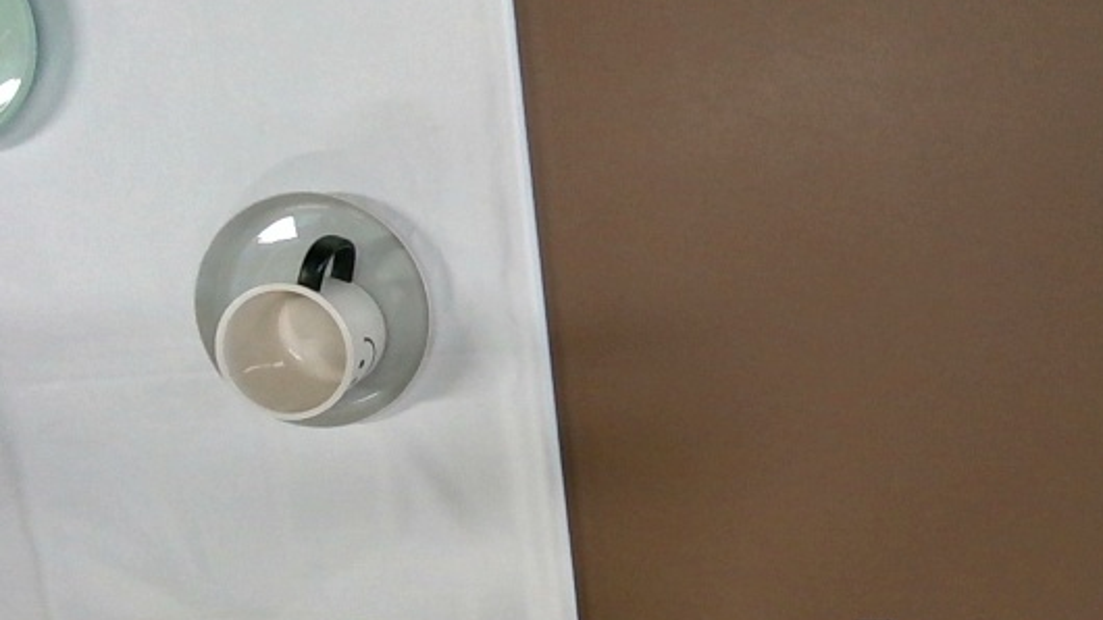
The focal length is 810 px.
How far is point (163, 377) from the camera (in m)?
0.65
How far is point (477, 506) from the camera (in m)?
0.66
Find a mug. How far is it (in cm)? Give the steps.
Position in the image: (294, 344)
Opposite edges: (236, 386), (366, 293)
Size in the image = sqrt((366 - 236)^2 + (386 - 293)^2) = 160 px
Actual size ≈ 11.1 cm
Distance = focal length * actual size / size in the image = 810 * 11.1 / 160 = 56.2 cm
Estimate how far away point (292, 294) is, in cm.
55.4
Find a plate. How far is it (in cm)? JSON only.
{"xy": [261, 248], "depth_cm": 62.0}
